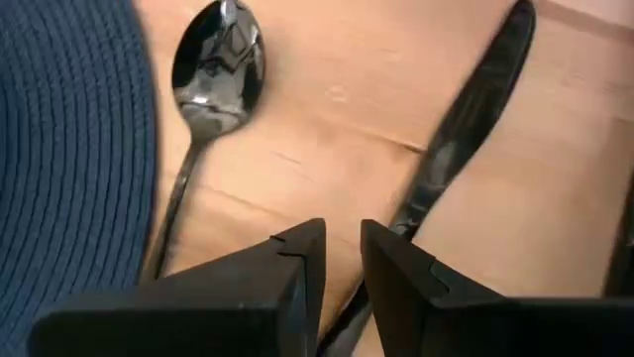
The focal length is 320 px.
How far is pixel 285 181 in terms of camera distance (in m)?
0.14

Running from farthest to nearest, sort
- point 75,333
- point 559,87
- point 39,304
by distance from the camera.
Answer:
1. point 559,87
2. point 39,304
3. point 75,333

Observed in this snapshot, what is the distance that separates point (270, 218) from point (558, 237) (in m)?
0.13

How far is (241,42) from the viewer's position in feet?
0.45

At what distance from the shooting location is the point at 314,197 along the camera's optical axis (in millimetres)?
141

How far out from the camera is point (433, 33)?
15.2 centimetres

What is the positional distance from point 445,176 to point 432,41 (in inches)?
2.52

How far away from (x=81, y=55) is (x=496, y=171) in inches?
7.57

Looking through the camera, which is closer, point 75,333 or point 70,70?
point 75,333

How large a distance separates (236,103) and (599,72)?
6.71 inches

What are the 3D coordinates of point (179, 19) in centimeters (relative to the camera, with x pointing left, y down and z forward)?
(6.3, -7.4, 14.9)

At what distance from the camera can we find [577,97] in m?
0.15

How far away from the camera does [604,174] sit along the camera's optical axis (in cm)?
14.6

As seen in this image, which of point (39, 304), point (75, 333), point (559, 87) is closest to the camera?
point (75, 333)

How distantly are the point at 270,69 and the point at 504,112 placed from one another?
109mm

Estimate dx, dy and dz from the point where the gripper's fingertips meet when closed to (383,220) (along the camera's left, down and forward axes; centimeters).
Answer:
(-1.9, -0.1, 3.2)

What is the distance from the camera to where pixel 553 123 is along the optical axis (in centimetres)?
14.8

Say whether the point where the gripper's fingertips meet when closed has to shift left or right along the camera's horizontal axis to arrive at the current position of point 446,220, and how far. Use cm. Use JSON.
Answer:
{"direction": "right", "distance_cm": 4.7}

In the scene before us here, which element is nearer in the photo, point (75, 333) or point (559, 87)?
point (75, 333)

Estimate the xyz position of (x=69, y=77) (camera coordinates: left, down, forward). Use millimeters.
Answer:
(107, -44, 139)

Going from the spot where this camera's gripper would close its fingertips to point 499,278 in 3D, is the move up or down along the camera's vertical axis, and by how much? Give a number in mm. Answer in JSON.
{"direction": "down", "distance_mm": 24}

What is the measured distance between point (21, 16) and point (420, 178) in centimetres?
19.0

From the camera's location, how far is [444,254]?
14.0cm

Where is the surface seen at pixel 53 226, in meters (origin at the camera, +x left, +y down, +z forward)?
(0.108, 0.019, 0.132)

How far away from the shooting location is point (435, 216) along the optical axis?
14.2cm

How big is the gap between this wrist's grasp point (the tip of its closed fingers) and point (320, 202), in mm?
34
